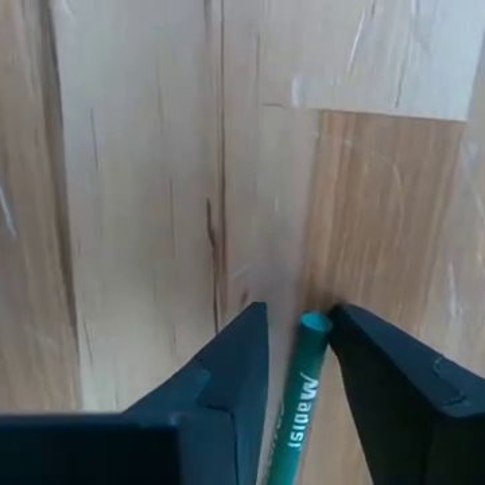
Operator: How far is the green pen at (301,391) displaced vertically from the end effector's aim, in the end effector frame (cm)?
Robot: Down by 1.6 cm
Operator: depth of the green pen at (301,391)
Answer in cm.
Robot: 10.7 cm
